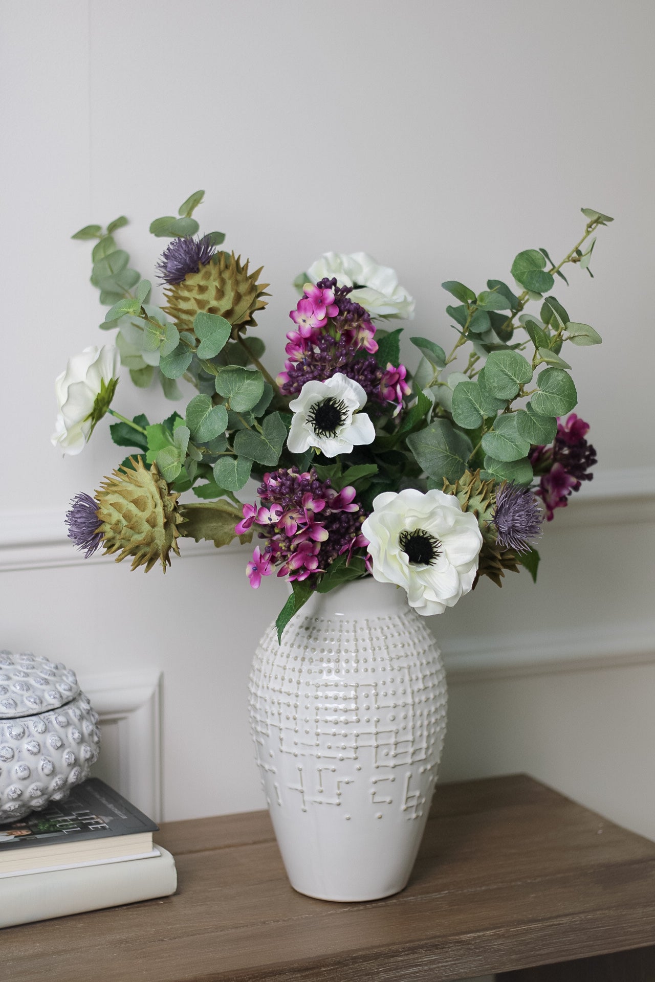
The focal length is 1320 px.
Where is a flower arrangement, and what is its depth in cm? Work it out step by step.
Pixel: (331, 419)
Edge pixels: (56, 392), (594, 451)
Size in the image = √((594 − 56)² + (451 − 392)²) = 541 px
Actual size ≈ 51.2 cm
Distance from the camera = focal length × actual size ÷ size in the image = 1320 × 51.2 ÷ 541 = 124.9 cm
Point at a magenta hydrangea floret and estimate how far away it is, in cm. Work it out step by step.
Pixel: (302, 525)
Edge pixels: (248, 564), (354, 498)
Size in the image = √((354 − 248)² + (564 − 498)²) = 125 px
Actual size ≈ 11.3 cm
Distance from the camera = focal length × actual size ÷ size in the image = 1320 × 11.3 ÷ 125 = 119.3 cm
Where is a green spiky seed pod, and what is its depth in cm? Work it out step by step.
Pixel: (138, 515)
Edge pixels: (130, 458), (151, 567)
Size in the image = √((151 − 130)² + (567 − 458)²) = 111 px
Actual size ≈ 10.2 cm
Distance from the camera = focal length × actual size ÷ size in the image = 1320 × 10.2 ÷ 111 = 121.3 cm
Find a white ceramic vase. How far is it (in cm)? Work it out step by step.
Pixel: (351, 739)
Edge pixels: (345, 898), (356, 580)
Size in the image = √((356 − 345)² + (898 − 580)²) = 318 px
Actual size ≈ 30.3 cm
Distance from the camera = focal length × actual size ÷ size in the image = 1320 × 30.3 ÷ 318 = 125.8 cm
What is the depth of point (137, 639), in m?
1.507
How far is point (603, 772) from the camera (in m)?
1.745
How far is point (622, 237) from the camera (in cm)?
170.0
